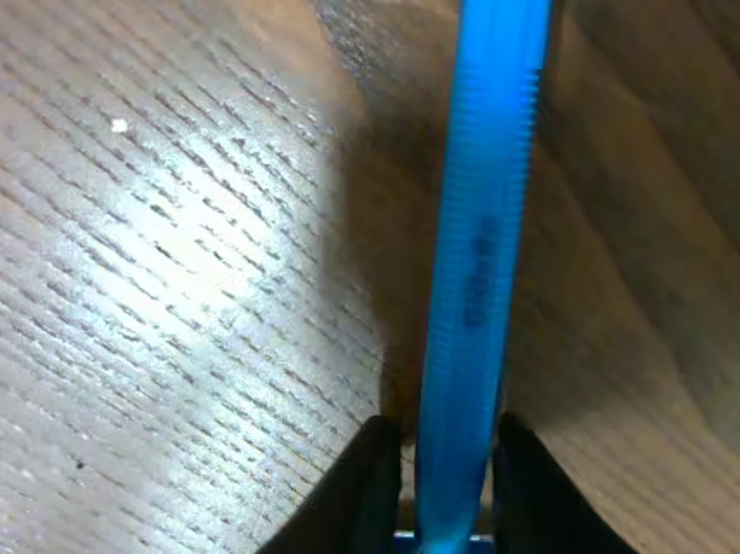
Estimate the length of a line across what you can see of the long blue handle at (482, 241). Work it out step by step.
True span ≈ 1.1 cm
Edges: (438, 236), (517, 245)
Span in the image = √((517 − 438)² + (245 − 236)²) = 80 px
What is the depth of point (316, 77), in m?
0.079
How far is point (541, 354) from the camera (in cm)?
9.5
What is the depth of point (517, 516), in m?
0.068
